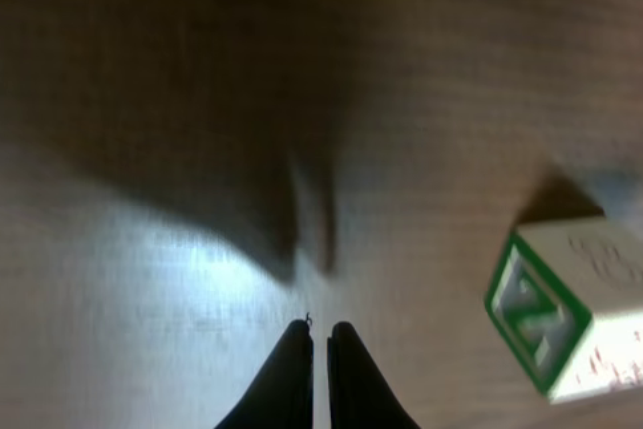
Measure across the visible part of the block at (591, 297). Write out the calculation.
True size ≈ 4.2 cm
Edge pixels: (531, 378), (635, 239)
Size in the image = √((635 − 531)² + (378 − 239)²) = 174 px
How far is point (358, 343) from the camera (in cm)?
8.1
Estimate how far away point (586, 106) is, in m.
0.093
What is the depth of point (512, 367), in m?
0.151
